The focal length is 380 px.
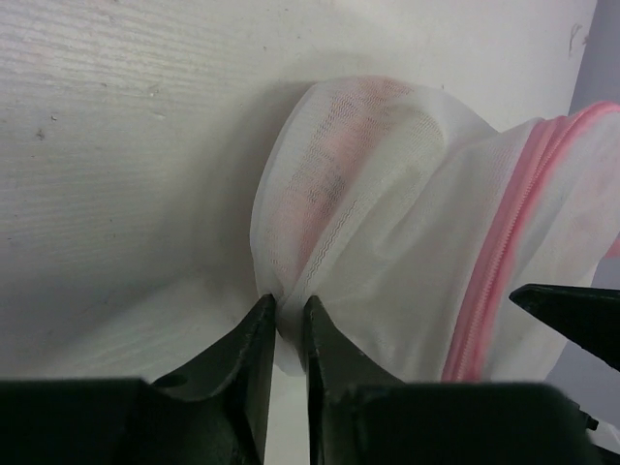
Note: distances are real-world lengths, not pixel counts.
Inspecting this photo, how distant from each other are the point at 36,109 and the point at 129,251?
55 millimetres

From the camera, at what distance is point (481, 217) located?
0.536 feet

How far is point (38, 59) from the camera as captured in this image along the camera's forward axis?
10.9 cm

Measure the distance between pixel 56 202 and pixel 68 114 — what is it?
2.8 centimetres

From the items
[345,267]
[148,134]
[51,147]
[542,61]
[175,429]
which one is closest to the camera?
[175,429]

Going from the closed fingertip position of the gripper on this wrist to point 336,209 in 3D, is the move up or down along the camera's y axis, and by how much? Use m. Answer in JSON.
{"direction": "up", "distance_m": 0.035}

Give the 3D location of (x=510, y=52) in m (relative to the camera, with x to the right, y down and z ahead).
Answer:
(0.189, -0.178, 0.364)

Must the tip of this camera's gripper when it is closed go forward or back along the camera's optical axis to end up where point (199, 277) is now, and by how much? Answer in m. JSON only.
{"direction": "forward", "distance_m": 0.020}

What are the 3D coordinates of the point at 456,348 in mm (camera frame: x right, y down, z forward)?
(60, 48, 161)

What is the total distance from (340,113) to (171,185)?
0.08m

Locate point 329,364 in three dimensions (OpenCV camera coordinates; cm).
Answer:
(0.3, 2.7, 8.0)

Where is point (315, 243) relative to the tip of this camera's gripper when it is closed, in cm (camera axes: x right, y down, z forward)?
(0.8, -2.1, 0.1)

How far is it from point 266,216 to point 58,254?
7.3 cm

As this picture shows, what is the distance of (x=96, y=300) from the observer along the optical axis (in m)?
0.14

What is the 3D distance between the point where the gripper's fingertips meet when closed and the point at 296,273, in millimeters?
10

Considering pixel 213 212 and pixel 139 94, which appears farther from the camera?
pixel 213 212

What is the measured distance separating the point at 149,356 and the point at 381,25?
8.28 inches

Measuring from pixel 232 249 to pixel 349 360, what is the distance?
0.354 ft

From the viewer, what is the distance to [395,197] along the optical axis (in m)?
0.17

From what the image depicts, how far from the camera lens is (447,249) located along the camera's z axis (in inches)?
6.65

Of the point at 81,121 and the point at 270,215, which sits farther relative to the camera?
the point at 270,215

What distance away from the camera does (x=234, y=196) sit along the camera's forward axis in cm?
17.1

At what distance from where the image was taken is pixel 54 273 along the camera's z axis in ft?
0.41

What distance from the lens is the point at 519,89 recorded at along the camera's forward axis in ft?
1.35

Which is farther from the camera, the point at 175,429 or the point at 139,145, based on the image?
the point at 139,145

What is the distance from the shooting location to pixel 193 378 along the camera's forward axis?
0.235ft

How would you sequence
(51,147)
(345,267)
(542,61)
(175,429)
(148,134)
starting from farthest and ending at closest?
(542,61), (345,267), (148,134), (51,147), (175,429)
